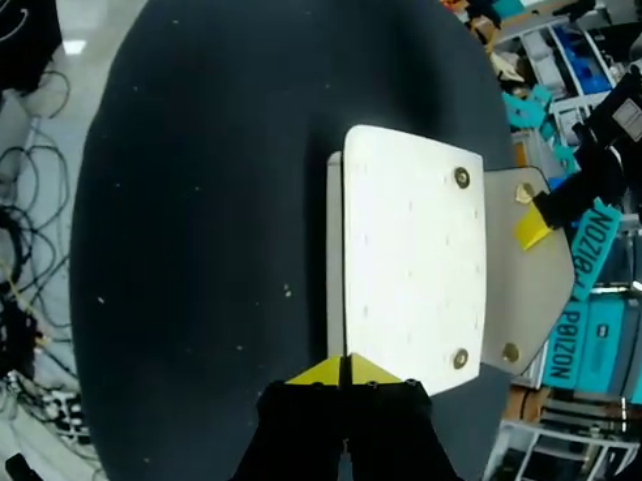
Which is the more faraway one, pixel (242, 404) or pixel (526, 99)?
Pixel (526, 99).
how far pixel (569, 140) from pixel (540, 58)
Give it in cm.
111.9 cm.
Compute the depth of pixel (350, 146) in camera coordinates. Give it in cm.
16.9 cm.
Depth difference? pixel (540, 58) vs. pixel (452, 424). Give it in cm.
149.4 cm.
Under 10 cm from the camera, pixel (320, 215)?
No.
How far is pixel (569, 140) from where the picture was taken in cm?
167.5 cm.
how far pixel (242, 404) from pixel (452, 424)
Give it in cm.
34.0 cm.
